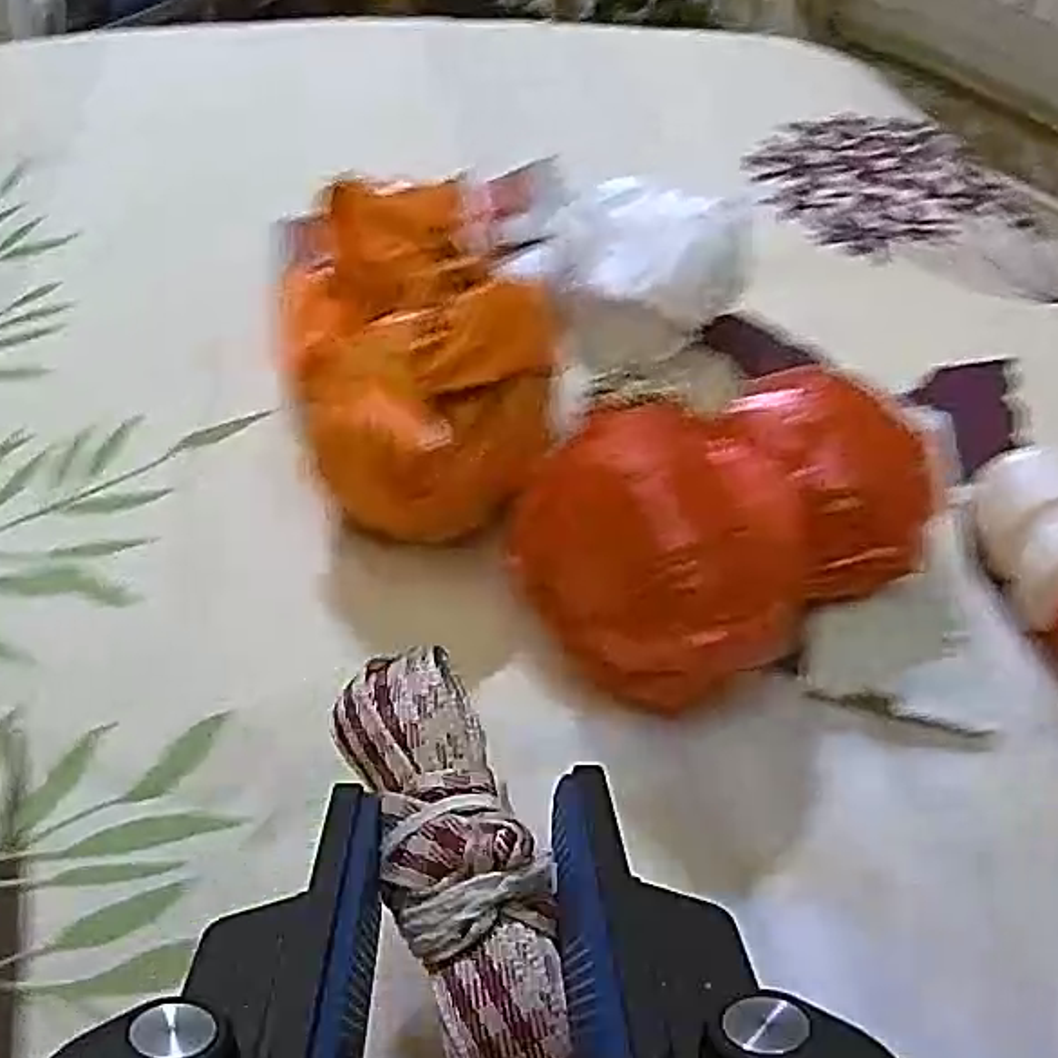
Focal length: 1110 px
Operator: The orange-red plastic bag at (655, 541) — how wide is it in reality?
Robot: About 4.6 cm across.
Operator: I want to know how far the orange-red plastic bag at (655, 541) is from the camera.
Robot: 16.0 cm or so.
